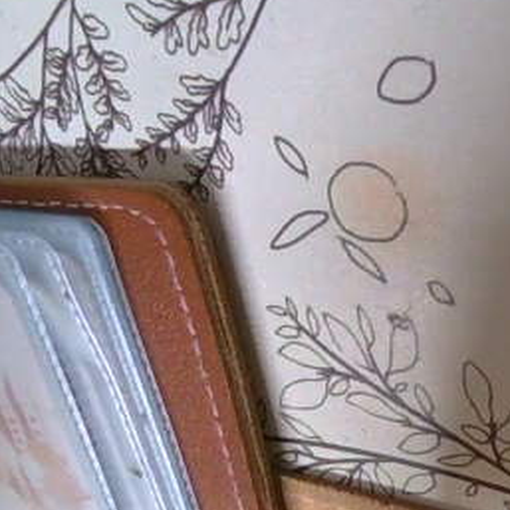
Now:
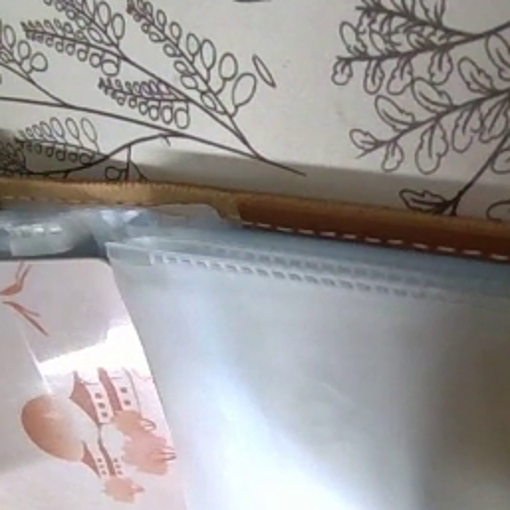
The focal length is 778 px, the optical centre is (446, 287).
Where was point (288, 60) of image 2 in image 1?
out of view
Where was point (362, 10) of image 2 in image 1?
out of view
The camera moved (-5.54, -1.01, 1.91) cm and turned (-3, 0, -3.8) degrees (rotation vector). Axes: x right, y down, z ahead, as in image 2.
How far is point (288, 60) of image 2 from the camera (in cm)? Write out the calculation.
Same point in image 1: out of view, so can't triangulate
Depth by eye: about 8.4 cm
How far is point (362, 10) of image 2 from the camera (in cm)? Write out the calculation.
Same point in image 1: out of view, so can't triangulate
Depth by eye: about 7.7 cm
